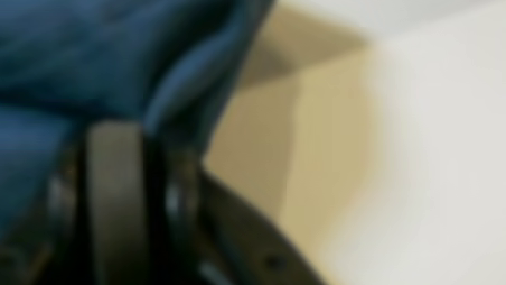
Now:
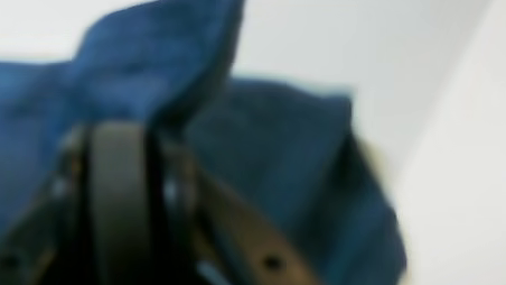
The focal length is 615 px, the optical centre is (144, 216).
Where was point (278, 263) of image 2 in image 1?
on the gripper
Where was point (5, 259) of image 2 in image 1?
on the gripper
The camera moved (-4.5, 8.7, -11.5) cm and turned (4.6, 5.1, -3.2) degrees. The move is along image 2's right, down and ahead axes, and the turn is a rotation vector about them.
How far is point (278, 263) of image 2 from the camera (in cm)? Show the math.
Same point in image 1: it moves with the camera, so can't triangulate
Depth by eye ≈ 8.5 cm
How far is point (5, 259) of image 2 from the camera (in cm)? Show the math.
Same point in image 1: it moves with the camera, so can't triangulate
Depth by eye ≈ 8.6 cm
